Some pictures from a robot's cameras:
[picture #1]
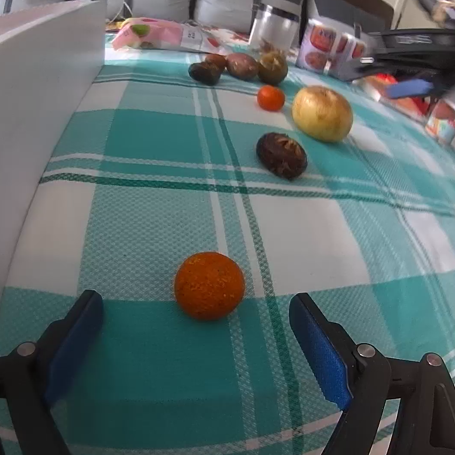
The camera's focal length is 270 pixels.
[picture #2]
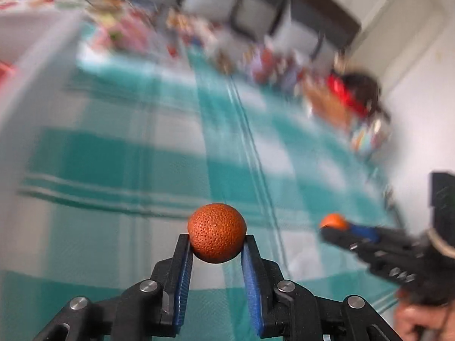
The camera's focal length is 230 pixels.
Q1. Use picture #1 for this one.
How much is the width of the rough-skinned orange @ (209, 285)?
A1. 1.2 in.

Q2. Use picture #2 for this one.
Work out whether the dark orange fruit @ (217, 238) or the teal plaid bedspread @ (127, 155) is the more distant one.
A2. The teal plaid bedspread.

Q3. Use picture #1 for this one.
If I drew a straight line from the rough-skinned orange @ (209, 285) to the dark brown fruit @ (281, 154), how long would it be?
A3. 5.0 in.

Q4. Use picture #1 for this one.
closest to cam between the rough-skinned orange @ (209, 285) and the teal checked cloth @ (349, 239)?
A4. The rough-skinned orange.

